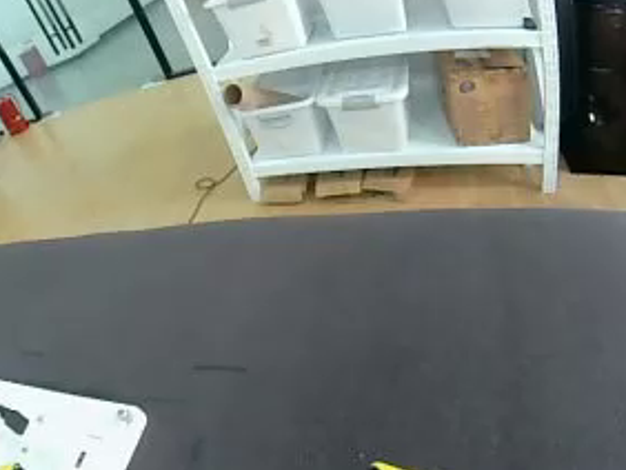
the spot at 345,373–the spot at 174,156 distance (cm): 196.5
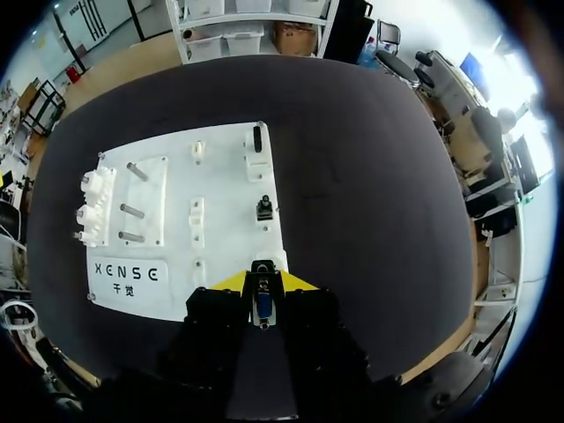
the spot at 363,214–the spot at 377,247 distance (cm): 4.9
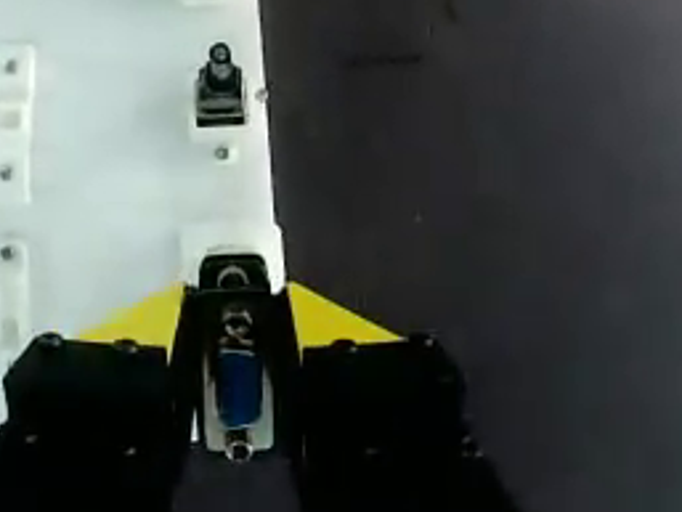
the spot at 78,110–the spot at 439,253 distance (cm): 14.6
